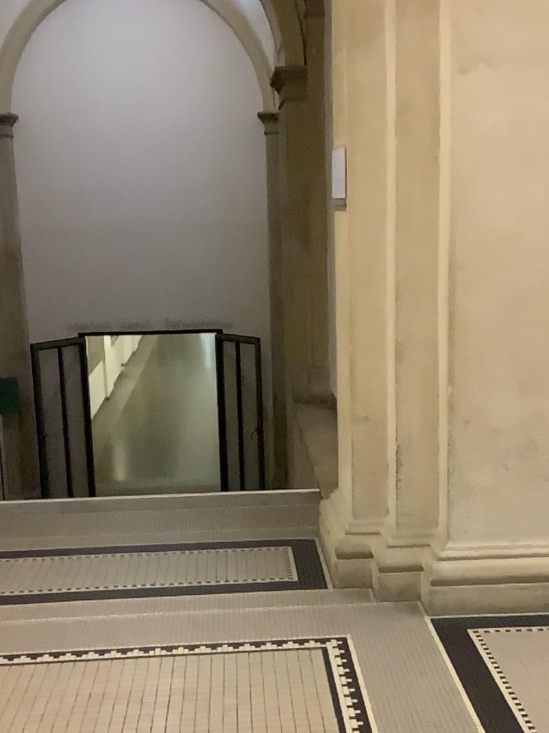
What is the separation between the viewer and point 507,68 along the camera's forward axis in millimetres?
3991

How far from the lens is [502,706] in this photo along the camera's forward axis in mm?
3410

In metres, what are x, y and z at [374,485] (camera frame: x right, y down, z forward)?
(0.42, 0.50, 4.54)

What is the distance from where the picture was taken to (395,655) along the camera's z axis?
3.86 meters

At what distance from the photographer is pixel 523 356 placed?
13.7ft

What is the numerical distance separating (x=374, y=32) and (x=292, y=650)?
2.33 metres

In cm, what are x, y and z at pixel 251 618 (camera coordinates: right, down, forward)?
(-9, 98, 423)

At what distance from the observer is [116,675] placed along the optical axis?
12.3 feet

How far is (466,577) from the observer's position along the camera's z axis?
13.9 feet

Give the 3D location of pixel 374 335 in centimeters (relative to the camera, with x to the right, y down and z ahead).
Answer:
(40, -12, 443)

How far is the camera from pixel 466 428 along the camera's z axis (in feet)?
13.8

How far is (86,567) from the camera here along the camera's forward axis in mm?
4731

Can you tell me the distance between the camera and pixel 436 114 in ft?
13.4
